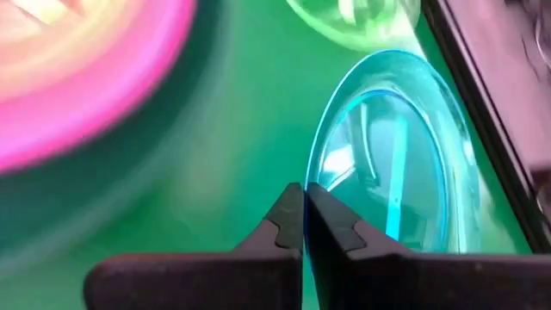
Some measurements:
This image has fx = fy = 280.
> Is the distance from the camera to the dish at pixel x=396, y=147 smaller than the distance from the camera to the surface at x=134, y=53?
No.
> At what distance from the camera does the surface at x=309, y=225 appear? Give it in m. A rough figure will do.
0.09 m.
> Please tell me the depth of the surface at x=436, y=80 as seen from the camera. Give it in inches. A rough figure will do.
6 in.
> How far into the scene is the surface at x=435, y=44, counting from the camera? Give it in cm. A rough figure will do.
27 cm.
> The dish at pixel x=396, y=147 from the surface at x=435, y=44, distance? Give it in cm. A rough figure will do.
17 cm.
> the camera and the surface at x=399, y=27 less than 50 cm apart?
Yes.
